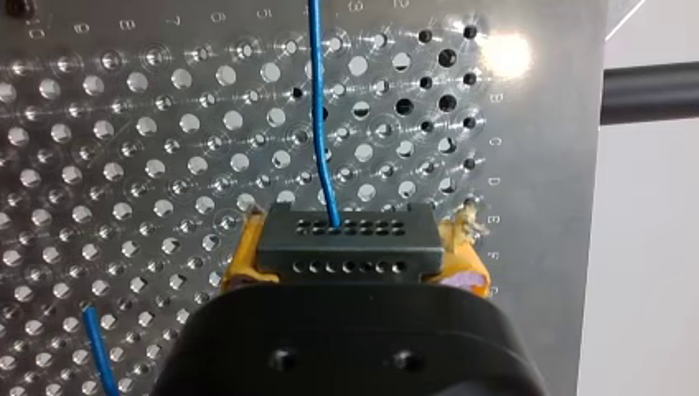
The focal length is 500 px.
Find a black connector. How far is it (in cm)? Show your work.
Position in the image: (347, 236)
Endpoints: (258, 243), (440, 243)
Apparent size = 440 - 258 = 182 px
Real size ≈ 4.5 cm
Depth = focal length * real size / apparent size = 500 * 4.5 / 182 = 12.4 cm
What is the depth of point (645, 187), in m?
0.282
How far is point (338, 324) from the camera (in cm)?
8.2
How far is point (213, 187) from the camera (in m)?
0.244
